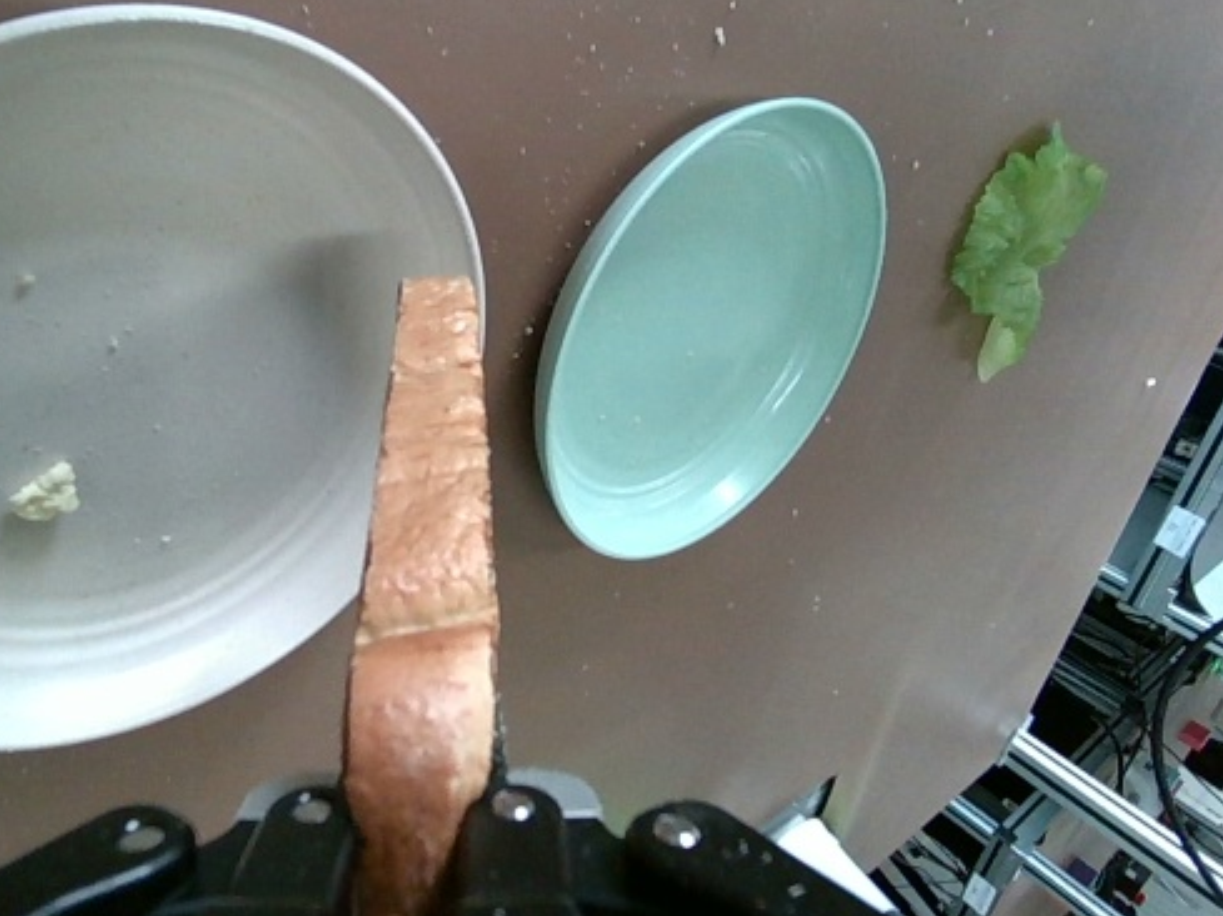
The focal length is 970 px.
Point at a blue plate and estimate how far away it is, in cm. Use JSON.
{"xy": [711, 316], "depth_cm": 41.8}
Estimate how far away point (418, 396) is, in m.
0.171
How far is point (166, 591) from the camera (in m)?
0.293
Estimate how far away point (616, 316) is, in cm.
37.6
